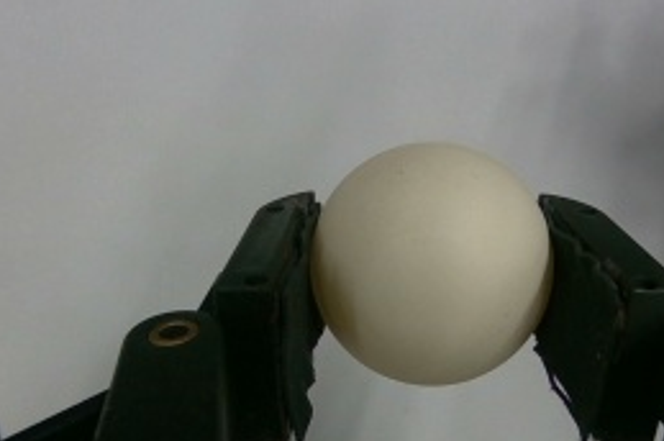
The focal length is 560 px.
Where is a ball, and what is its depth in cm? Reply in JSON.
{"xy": [431, 247], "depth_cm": 7.2}
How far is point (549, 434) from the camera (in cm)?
18.0
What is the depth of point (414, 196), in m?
0.075
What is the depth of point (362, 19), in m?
0.260
